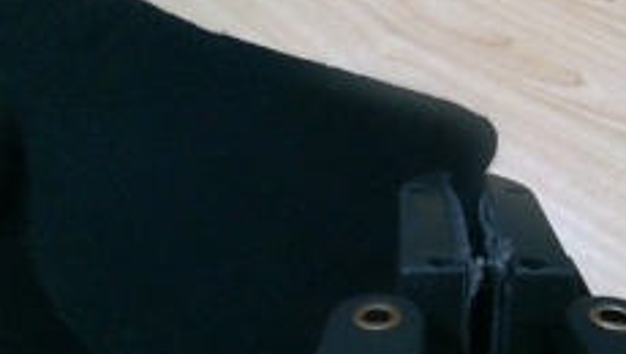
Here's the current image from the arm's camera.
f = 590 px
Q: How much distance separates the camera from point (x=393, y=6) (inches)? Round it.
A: 13 inches.
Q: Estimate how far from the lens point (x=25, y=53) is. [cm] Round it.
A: 20 centimetres.
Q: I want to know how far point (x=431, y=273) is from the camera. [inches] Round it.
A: 3 inches.
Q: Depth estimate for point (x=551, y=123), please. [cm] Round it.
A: 26 centimetres.
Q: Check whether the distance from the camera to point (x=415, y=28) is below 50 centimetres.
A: Yes.
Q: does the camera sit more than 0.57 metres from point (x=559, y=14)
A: No.
